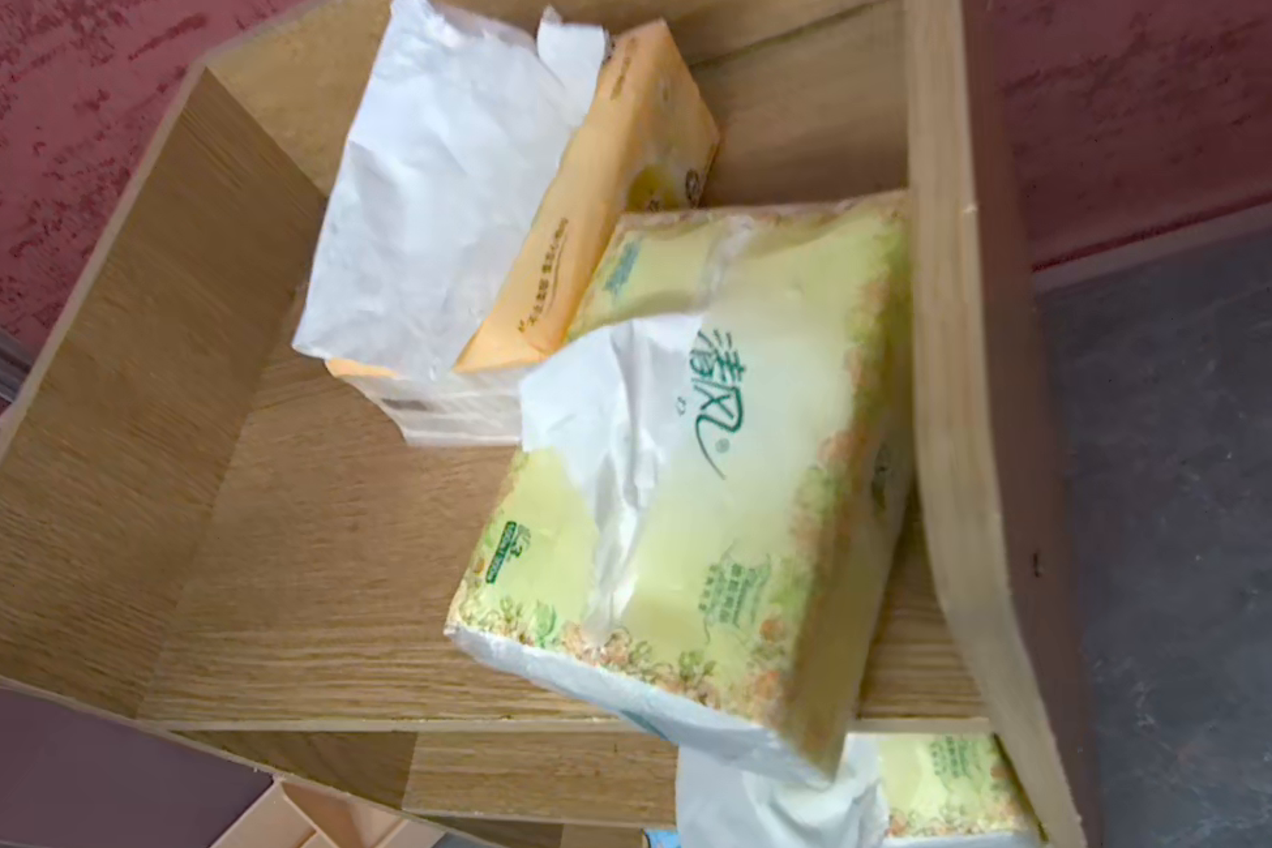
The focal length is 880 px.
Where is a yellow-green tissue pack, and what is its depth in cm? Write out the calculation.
Pixel: (673, 585)
Opposite edges: (633, 722), (786, 208)
Size in the image = sqrt((786 - 633)^2 + (722 - 208)^2) = 536 px
Real size: about 12.0 cm
Distance = focal length * real size / size in the image = 880 * 12.0 / 536 = 19.7 cm
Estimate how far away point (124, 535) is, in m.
0.33
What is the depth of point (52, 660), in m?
0.30
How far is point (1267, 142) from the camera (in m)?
0.55
